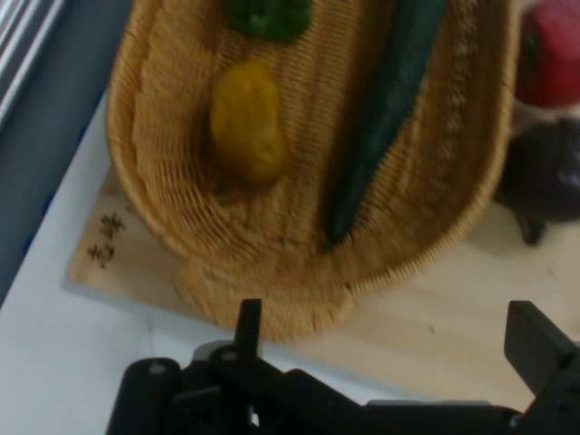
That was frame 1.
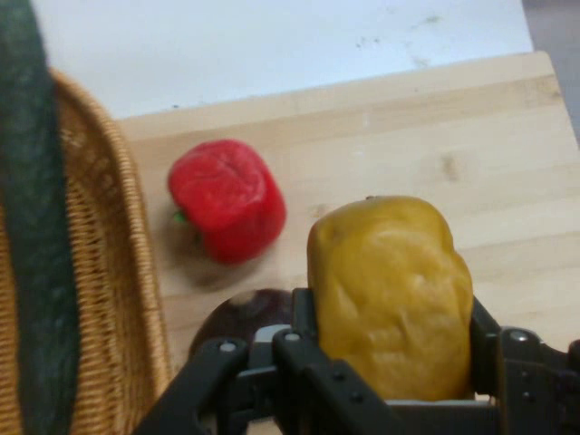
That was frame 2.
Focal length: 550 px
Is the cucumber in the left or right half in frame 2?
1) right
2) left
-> 2)
